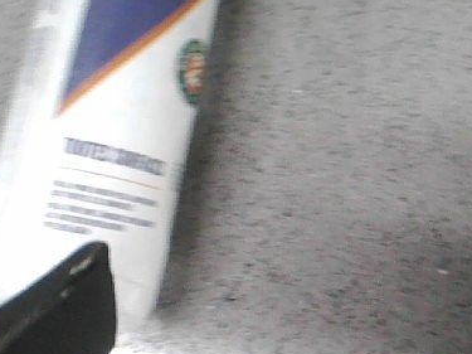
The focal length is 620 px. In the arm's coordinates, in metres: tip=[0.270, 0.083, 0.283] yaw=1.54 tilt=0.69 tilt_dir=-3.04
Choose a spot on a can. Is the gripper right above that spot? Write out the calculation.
Can: at (87, 170)
Where the gripper would land: (376, 307)
Error right in the picture ≈ -0.103 m
Error up in the picture ≈ 0.050 m
Picture right, in the arm's axes = (cos(yaw), sin(yaw)) = (cos(1.54), sin(1.54)) = (0.031, 1.000)
Picture up, in the arm's axes = (-sin(yaw), cos(yaw)) = (-1.000, 0.031)
Move = error right * picture right + error up * picture up = -0.103 * (0.031, 1.000) + 0.050 * (-1.000, 0.031) = (-0.053, -0.101) m
Goal = tip + move = (0.270, 0.083) + (-0.053, -0.101) = (0.217, -0.018) m
Distance to move = sqrt((-0.053)^2 + (-0.101)^2) = 0.114 m
Lined up (within 0.02 m)? 0.114 >= 0.02, so no
